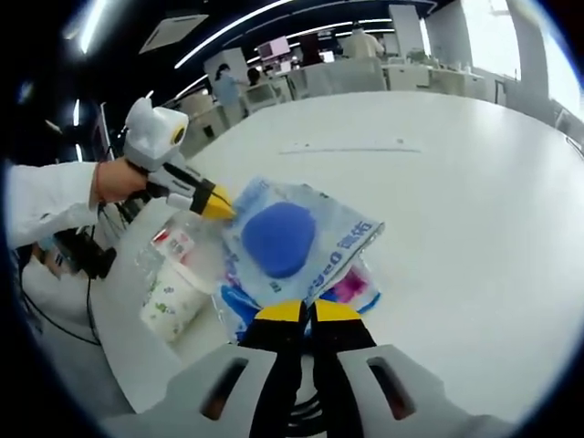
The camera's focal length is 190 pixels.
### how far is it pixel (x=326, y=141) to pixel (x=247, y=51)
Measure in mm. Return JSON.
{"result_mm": 5784}

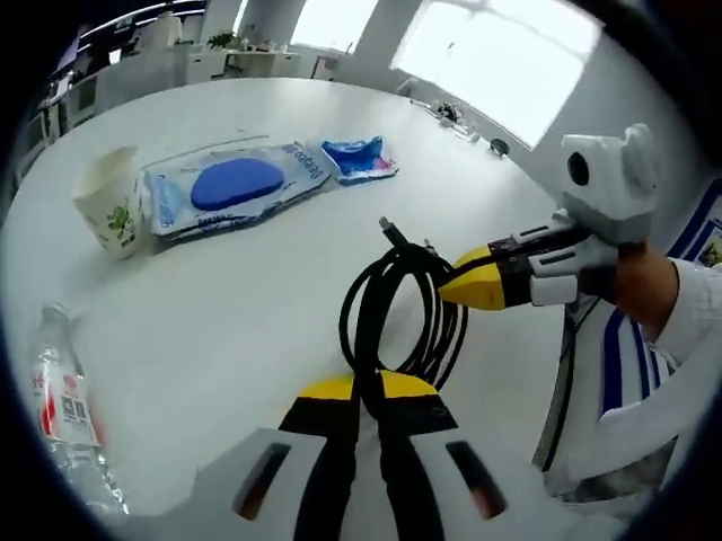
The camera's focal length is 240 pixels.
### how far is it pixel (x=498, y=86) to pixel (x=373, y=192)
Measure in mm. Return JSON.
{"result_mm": 2186}

